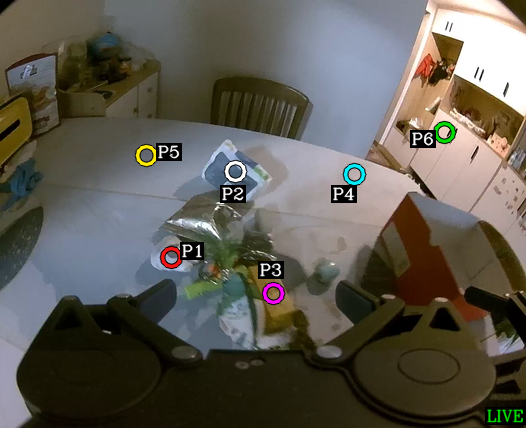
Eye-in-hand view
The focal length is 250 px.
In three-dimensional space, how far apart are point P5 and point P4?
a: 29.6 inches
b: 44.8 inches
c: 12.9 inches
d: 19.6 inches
d

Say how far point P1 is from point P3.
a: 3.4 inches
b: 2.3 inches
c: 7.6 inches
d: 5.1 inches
d

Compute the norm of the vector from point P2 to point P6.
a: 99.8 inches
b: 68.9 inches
a

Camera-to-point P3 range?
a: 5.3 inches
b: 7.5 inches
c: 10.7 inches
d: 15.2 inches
c

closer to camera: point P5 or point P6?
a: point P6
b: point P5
b

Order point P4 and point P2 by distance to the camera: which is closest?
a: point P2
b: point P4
a

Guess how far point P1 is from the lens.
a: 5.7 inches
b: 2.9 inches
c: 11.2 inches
c

